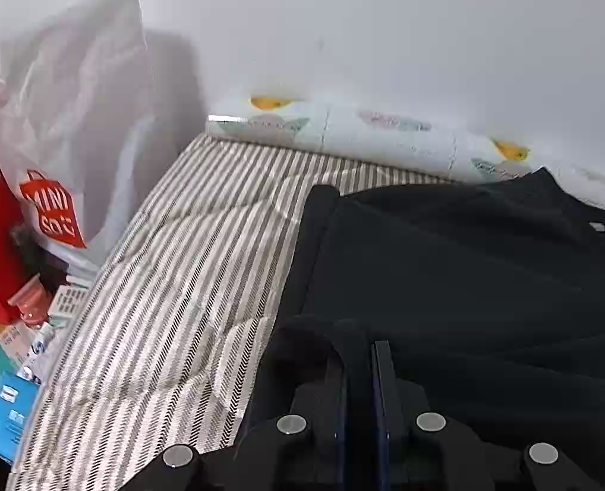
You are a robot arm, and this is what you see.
<question>how far apart pixel (223,402) and pixel (365,241)
Give it in m. Return JSON.</question>
<answer>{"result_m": 0.120}</answer>
<question>Find the distance between pixel (287,50) and the camera. Give it in m. Return JSON.</question>
<answer>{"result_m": 0.318}</answer>
<question>Give me the range from the camera to pixel (456,432). Give it in m. Return JSON.</question>
<answer>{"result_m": 0.066}</answer>
<question>Need the closer of pixel (365,241) and pixel (211,44) to the camera. Return JSON.</question>
<answer>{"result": "pixel (365,241)"}</answer>
<question>how far away is pixel (223,402) from the camera in this shot
Give it in m. Return JSON.</question>
<answer>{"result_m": 0.174}</answer>
